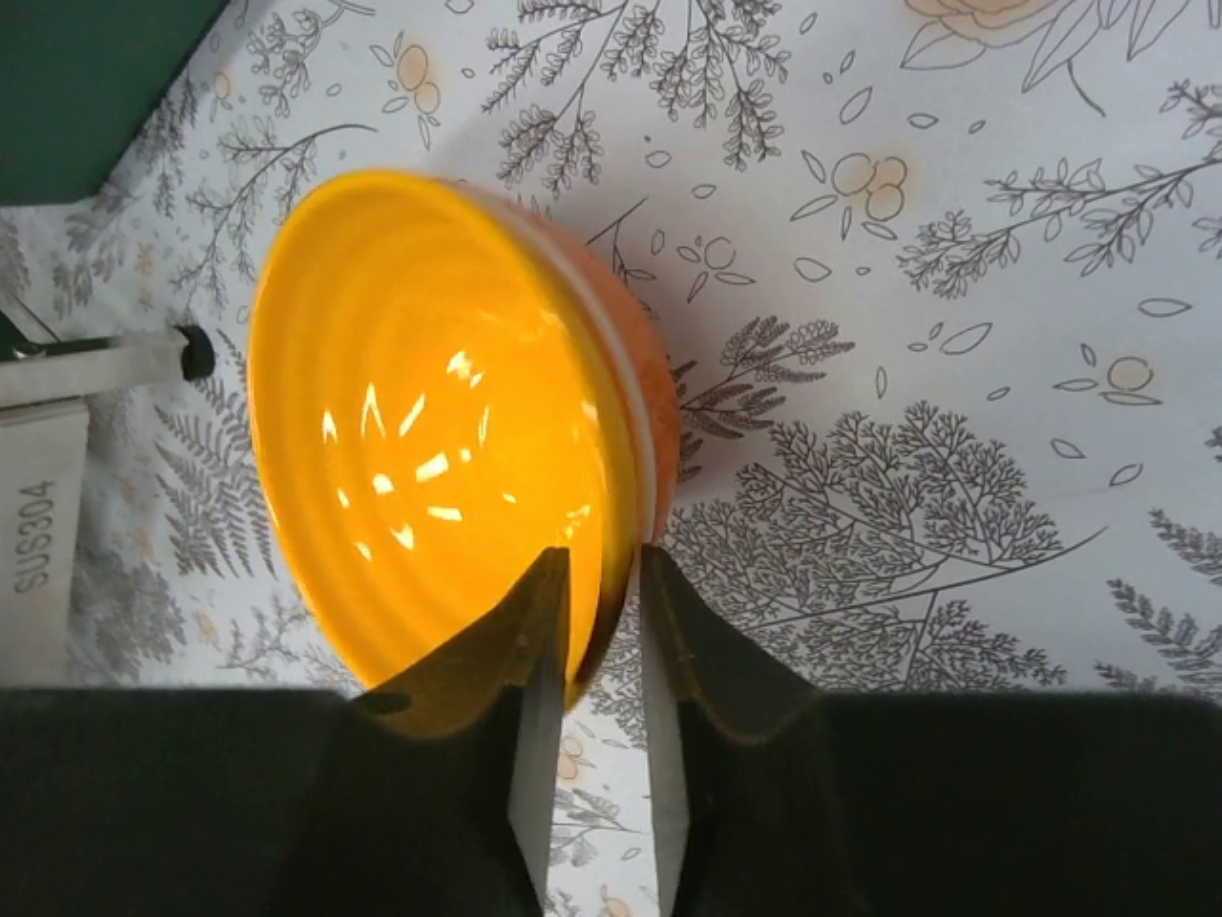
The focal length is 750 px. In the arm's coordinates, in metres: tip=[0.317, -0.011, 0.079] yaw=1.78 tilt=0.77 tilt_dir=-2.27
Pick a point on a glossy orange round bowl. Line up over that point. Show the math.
Glossy orange round bowl: at (442, 421)
Going straight down, the gripper lands at: (735, 476)
Error right in the picture ~ -0.069 m
Error up in the picture ~ 0.015 m
Picture right, in the arm's axes = (cos(yaw), sin(yaw)) = (cos(1.78), sin(1.78)) = (-0.208, 0.978)
Picture up, in the arm's axes = (-sin(yaw), cos(yaw)) = (-0.978, -0.208)
Move = error right * picture right + error up * picture up = -0.069 * (-0.208, 0.978) + 0.015 * (-0.978, -0.208) = (0.000, -0.071) m
Target = tip + move = (0.317, -0.011) + (0.000, -0.071) = (0.317, -0.082) m
Distance to move = sqrt(0.000**2 + (-0.071)**2) = 0.071 m
Lined up before the move (within 0.02 m)? 0.071 >= 0.02, so no
